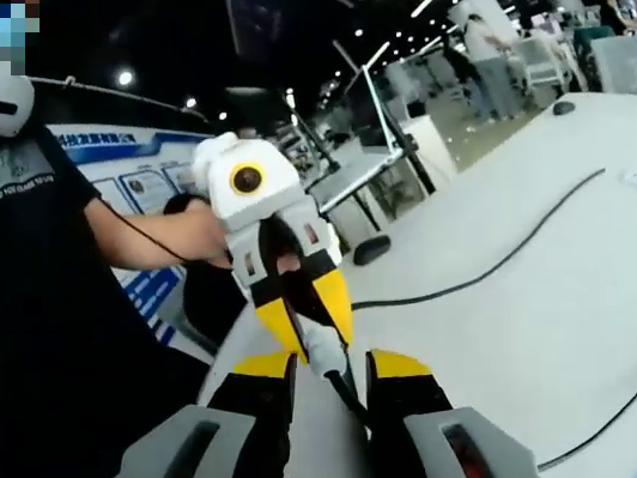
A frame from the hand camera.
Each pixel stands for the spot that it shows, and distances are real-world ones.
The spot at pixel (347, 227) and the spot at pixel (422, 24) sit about 4.85 m from each other.
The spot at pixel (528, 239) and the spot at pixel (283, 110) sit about 1.68 m from each other.
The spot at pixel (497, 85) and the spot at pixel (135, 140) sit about 4.27 m from each other.
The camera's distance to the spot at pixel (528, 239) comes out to 0.30 m.
